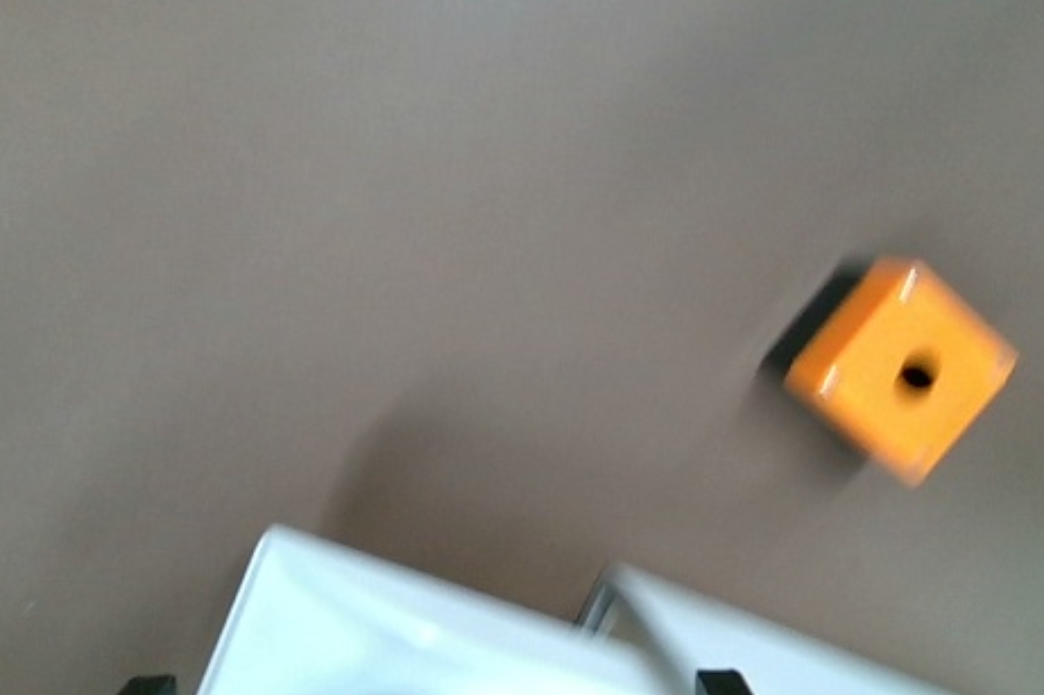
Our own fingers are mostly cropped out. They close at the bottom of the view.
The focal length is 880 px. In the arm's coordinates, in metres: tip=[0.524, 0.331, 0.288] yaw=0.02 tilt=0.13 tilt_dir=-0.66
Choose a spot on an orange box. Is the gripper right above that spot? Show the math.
Orange box: at (900, 367)
Spot straight below the gripper: (410, 377)
Gap right in the image ≈ 0.231 m
Gap up in the image ≈ 0.007 m
Image right, in the arm's axes = (cos(yaw), sin(yaw)) = (cos(0.02), sin(0.02)) = (1.000, 0.020)
Image up, in the arm's axes = (-sin(yaw), cos(yaw)) = (-0.020, 1.000)
Move = gap right × image right + gap up × image up = 0.231 × (1.000, 0.020) + 0.007 × (-0.020, 1.000) = (0.231, 0.012) m
New position = tip + move = (0.524, 0.331) + (0.231, 0.012) = (0.755, 0.343) m
Length of the move = √(0.231² + 0.012²) = 0.231 m
Lined up (within 0.02 m)? 0.231 ≥ 0.02, so no
